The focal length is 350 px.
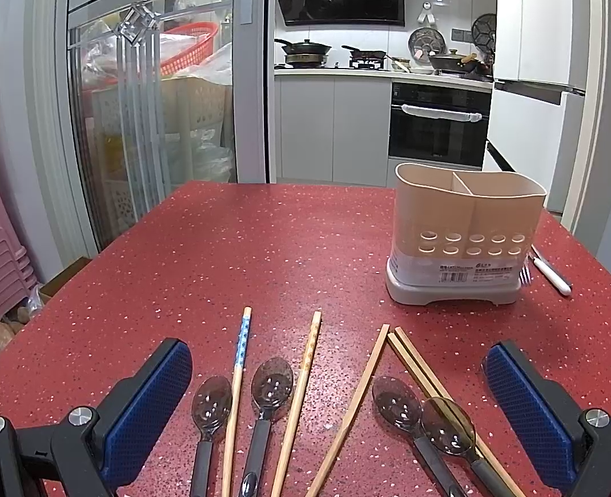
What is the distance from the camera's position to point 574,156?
56.7cm

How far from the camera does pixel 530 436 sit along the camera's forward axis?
0.227 feet

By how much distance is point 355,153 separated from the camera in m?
2.073

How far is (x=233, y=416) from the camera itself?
238 millimetres

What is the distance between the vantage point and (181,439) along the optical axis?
0.223 metres

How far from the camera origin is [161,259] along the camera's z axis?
1.505 ft

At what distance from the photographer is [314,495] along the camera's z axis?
0.184 meters

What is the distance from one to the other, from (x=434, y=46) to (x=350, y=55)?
59.5cm

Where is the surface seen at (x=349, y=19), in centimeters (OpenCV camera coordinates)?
(27.7, -160.8, 208.6)

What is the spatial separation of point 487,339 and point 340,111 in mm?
1905

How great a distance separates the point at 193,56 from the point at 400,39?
6.197 feet

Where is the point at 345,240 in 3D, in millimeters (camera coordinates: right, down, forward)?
(56, -12, 492)

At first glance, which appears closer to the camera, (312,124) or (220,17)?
(220,17)

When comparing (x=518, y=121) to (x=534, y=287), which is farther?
(x=518, y=121)

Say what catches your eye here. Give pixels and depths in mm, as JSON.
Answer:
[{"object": "beige two-compartment utensil holder", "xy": [468, 238], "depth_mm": 312}, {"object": "oven", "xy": [437, 124], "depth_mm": 1830}]

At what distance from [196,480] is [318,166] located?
2113 millimetres

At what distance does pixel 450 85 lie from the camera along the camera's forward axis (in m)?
1.709
